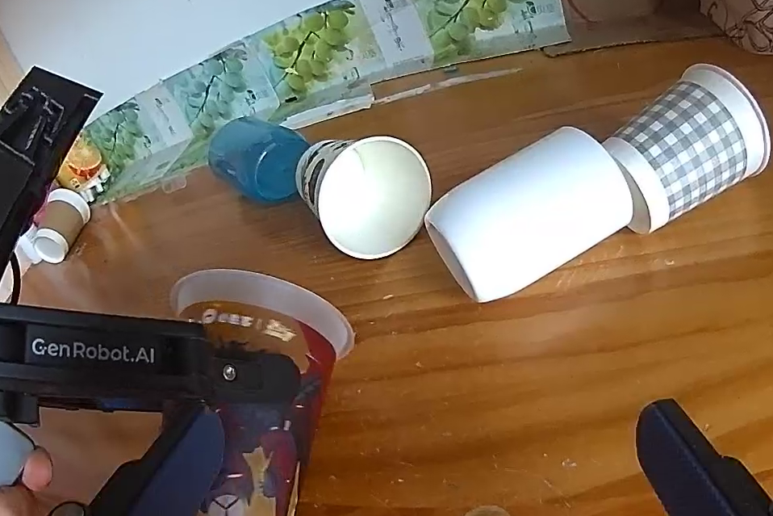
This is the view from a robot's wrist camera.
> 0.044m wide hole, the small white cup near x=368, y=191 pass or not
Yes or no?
no
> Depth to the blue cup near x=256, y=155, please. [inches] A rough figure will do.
15in
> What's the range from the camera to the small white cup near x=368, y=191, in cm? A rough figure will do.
29cm
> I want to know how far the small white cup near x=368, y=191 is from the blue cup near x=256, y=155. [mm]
140mm
